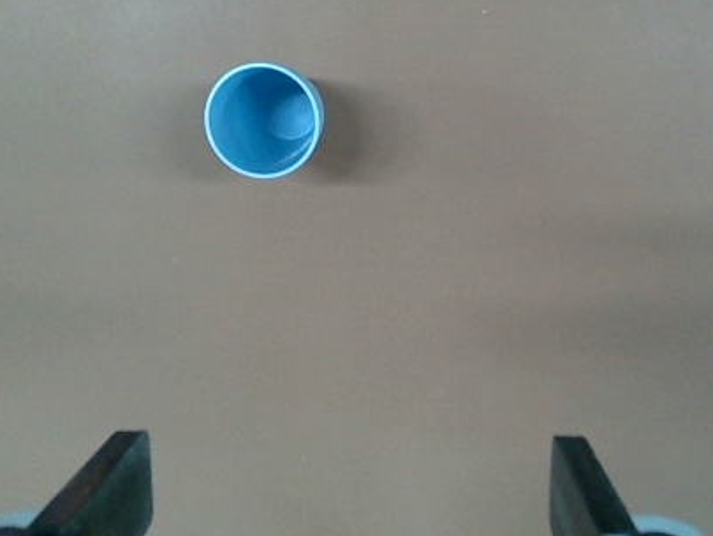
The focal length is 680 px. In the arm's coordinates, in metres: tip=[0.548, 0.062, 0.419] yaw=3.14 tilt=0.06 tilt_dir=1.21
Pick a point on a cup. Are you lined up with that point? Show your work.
Cup: pixel (263, 117)
Where the gripper would land: (395, 187)
Error right in the image ≈ -0.109 m
Error up in the image ≈ 0.061 m
Image right, in the arm's axes = (cos(yaw), sin(yaw)) = (cos(3.14), sin(3.14)) = (-1.000, 0.002)
Image up, in the arm's axes = (-sin(yaw), cos(yaw)) = (-0.002, -1.000)
Move = error right * image right + error up * image up = -0.109 * (-1.000, 0.002) + 0.061 * (-0.002, -1.000) = (0.109, -0.061) m
Target = tip + move = (0.548, 0.062) + (0.109, -0.061) = (0.657, 0.001) m
Distance to move = sqrt(0.109^2 + (-0.061)^2) = 0.125 m
Lined up (within 0.02 m)? 0.125 >= 0.02, so no
